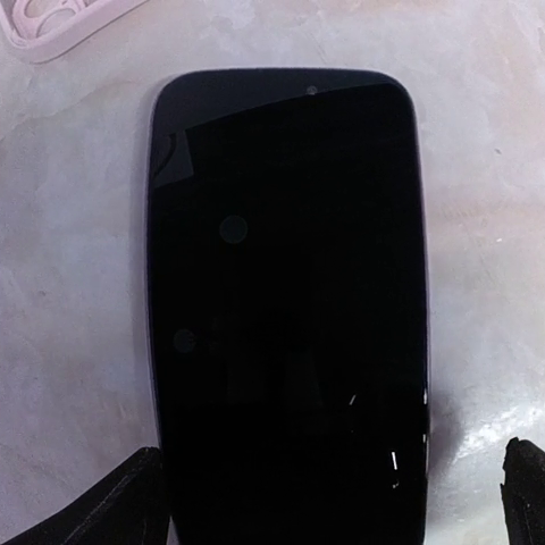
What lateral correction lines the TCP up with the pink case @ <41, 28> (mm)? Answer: Lining my fingers up with the pink case @ <41, 28> takes a sideways move of 102 millimetres to the left.
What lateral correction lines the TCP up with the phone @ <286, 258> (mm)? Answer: Lining my fingers up with the phone @ <286, 258> takes a sideways move of 12 millimetres to the left.
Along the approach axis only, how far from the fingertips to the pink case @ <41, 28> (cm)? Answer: Depth-wise, along the approach, the pink case @ <41, 28> lies in front of the fingers by 6.2 centimetres.
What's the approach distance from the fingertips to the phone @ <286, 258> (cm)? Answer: The approach depth from the fingertips to the phone @ <286, 258> is about 3.0 centimetres.
